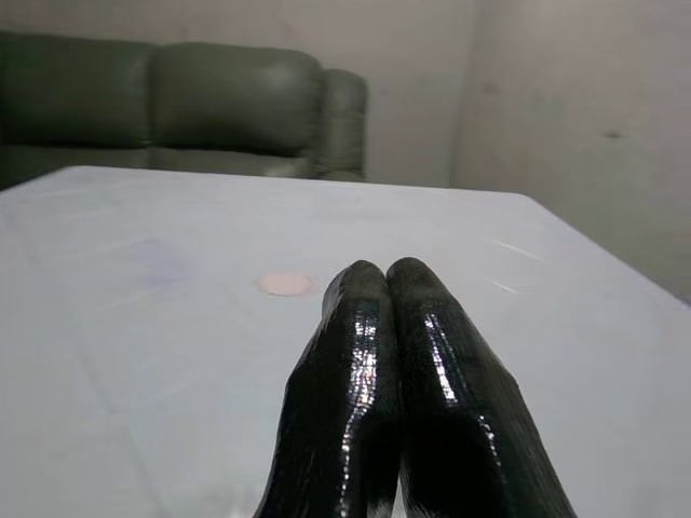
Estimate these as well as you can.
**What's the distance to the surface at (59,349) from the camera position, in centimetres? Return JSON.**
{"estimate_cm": 26.7}

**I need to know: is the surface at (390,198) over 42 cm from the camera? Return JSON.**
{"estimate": true}

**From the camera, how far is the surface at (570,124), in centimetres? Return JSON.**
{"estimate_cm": 86.4}

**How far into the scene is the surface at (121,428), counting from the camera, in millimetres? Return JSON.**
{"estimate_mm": 213}

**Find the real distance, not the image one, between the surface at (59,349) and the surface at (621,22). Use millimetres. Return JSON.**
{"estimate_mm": 954}

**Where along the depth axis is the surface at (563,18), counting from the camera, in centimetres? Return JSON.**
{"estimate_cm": 90.8}

